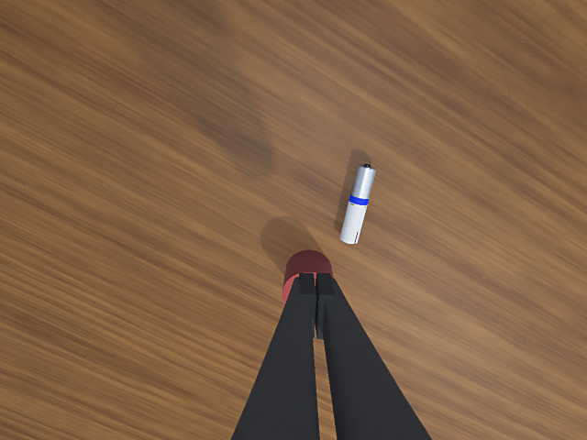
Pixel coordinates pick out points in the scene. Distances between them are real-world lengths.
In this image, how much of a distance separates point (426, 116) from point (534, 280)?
0.406ft

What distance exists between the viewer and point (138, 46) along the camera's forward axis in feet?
0.53

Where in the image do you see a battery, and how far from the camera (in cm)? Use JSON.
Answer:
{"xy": [358, 203], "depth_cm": 17.3}

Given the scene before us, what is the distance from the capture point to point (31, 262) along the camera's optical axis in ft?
0.68

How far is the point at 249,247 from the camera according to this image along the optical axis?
0.20 metres

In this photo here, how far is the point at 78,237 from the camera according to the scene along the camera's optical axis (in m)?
0.20

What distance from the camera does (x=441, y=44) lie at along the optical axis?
0.15 meters

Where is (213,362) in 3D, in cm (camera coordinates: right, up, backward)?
(-5.8, -10.3, -22.9)

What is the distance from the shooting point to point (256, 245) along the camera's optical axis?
0.641ft

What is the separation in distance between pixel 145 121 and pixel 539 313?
0.27 meters

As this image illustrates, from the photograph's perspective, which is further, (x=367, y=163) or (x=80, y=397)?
(x=80, y=397)

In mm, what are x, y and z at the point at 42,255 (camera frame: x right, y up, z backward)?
(-162, -23, -205)

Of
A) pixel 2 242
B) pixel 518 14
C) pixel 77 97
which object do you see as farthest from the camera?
pixel 2 242

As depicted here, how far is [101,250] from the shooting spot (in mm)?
202

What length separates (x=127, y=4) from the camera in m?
0.15

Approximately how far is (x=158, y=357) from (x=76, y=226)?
10.7cm

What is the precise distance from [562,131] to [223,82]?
0.18 m

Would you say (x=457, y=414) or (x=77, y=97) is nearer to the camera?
(x=77, y=97)
